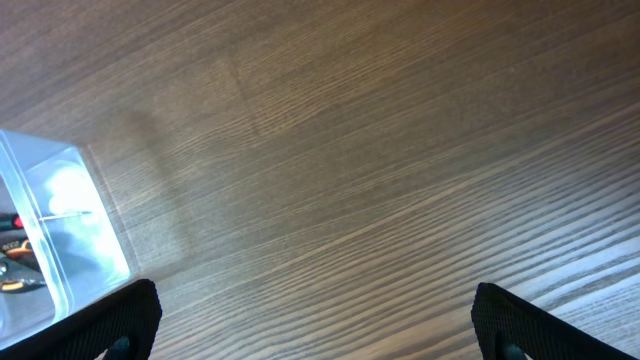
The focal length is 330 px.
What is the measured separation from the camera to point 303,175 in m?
0.321

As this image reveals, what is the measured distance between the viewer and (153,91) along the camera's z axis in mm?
340

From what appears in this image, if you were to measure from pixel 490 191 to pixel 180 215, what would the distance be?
12.06 inches

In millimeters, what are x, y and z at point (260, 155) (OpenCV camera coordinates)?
(-57, -23, 326)

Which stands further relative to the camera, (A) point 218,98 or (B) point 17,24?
(B) point 17,24

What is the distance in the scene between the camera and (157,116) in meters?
0.339

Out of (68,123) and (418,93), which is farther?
(68,123)

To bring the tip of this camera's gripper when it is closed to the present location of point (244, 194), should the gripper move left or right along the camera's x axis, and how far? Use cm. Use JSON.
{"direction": "left", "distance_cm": 7.3}

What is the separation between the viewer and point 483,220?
30.2 centimetres

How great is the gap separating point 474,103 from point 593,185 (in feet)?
0.424

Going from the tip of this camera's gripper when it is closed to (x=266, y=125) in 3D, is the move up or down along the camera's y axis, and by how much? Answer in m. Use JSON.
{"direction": "up", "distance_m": 0.088}

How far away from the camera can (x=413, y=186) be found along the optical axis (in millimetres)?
310

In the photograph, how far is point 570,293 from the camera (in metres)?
0.293

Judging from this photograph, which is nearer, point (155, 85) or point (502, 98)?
point (502, 98)

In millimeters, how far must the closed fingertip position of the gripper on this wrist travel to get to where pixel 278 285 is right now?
242

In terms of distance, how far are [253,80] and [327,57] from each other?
3.06 inches

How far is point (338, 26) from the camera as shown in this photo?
0.319 meters

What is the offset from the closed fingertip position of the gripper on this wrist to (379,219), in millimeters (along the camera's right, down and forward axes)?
(60, 4, 218)

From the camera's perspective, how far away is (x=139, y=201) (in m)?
0.340

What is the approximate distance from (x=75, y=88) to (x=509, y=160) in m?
0.453

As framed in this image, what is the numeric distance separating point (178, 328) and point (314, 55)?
0.312 metres

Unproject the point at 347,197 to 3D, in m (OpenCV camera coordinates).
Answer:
(0.030, 0.018, 0.316)

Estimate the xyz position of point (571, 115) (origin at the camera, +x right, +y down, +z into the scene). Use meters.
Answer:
(0.233, -0.058, 0.295)

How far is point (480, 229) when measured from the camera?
0.302 metres

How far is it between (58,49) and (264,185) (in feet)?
0.908
